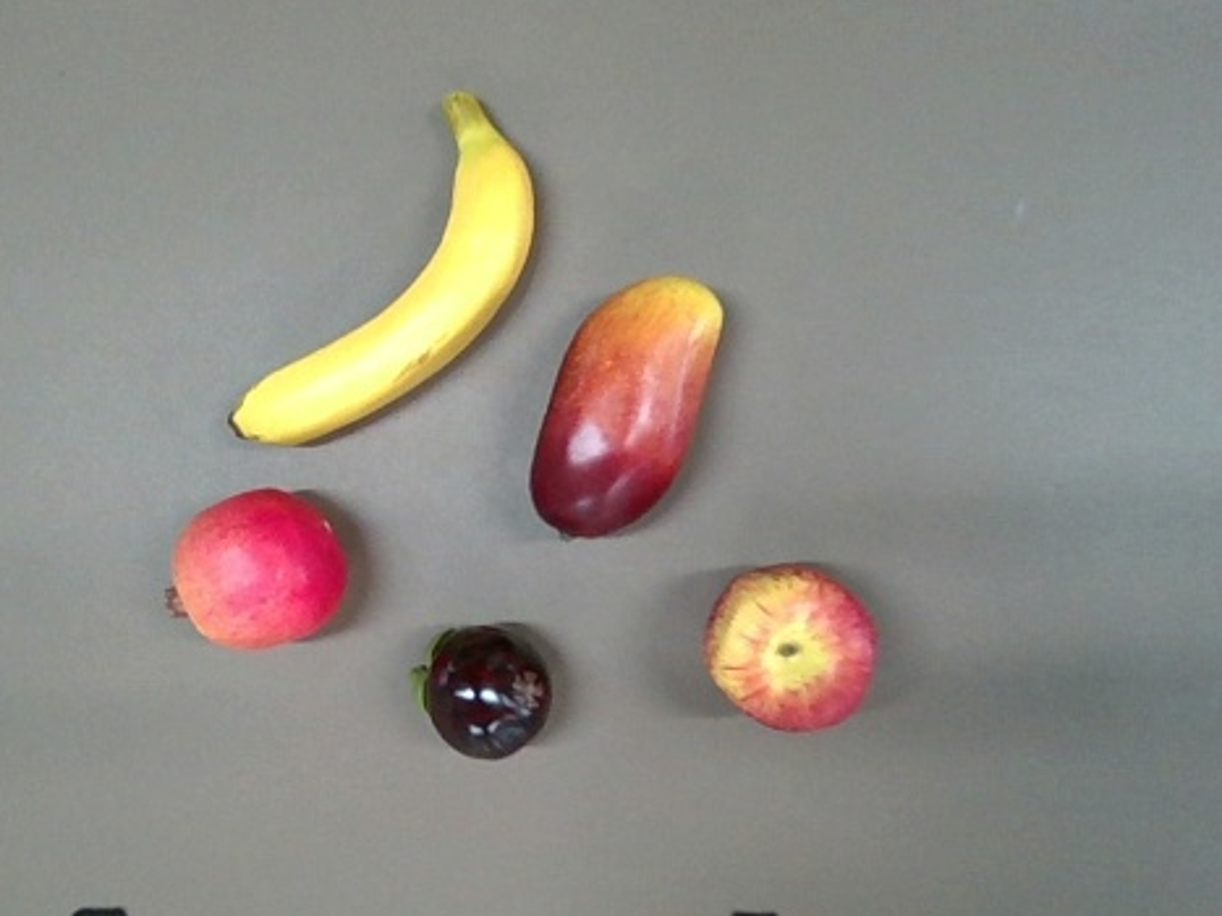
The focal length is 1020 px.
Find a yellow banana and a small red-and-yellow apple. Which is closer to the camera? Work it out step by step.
Yellow banana: pixel (346, 380), depth ~ 46.5 cm
Small red-and-yellow apple: pixel (788, 634), depth ~ 41.7 cm
Comparison: 41.7 < 46.5
Answer: small red-and-yellow apple
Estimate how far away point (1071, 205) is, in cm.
43.7
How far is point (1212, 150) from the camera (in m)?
0.426
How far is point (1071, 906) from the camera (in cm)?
46.8
